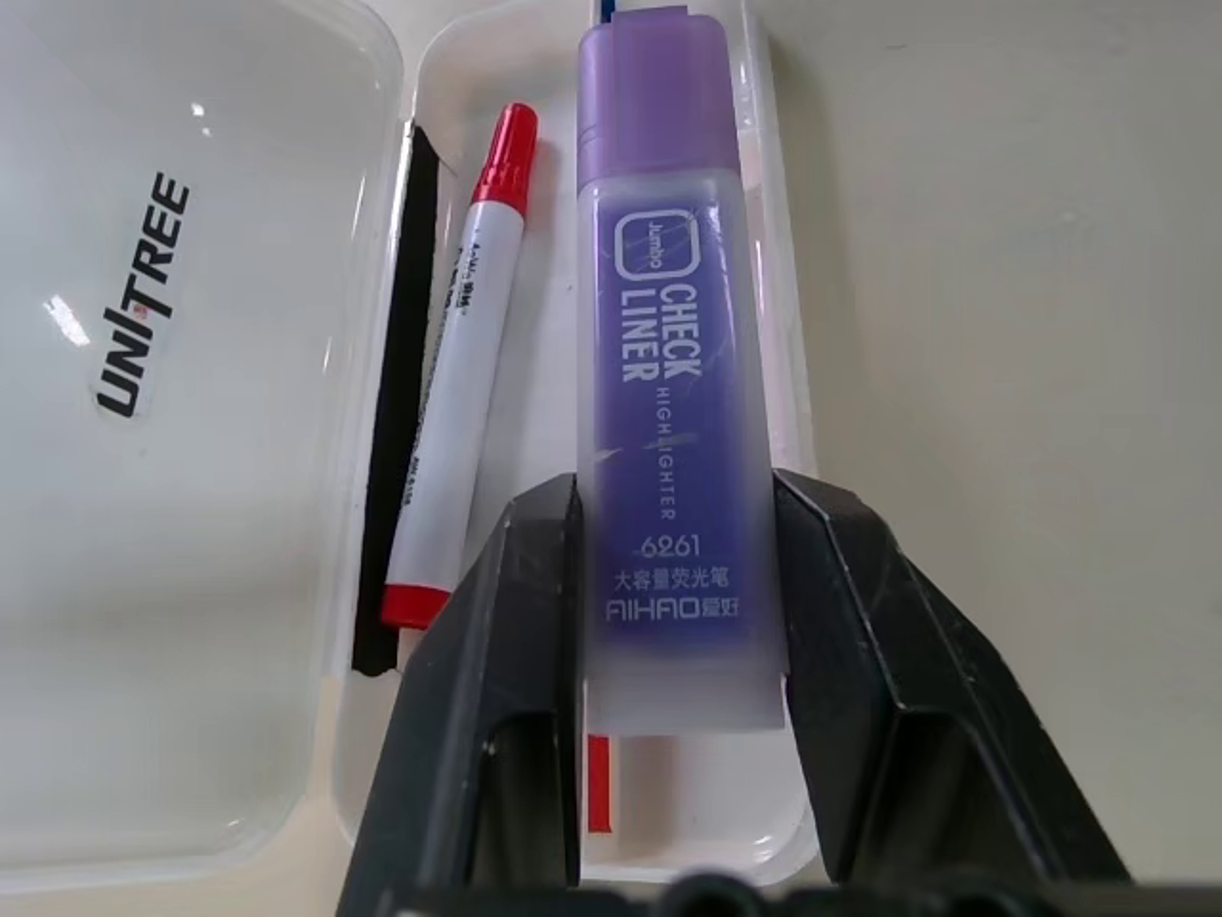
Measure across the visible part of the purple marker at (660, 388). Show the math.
Real size ≈ 2.2 cm
Opposite edges: (580, 392), (763, 385)
Size in pixels = √((763 - 580)² + (392 - 385)²) = 183 px
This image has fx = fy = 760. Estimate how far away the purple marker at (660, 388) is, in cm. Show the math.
Depth = focal length × real size / size in pixels = 760 × 2.2 / 183 = 9.1 cm
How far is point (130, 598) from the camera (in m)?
0.13
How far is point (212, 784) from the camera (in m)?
0.13
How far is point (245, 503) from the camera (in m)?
0.14
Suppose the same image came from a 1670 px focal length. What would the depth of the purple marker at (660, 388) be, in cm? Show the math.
Depth = focal length × real size / size in pixels = 1670 × 2.2 / 183 = 20.1 cm
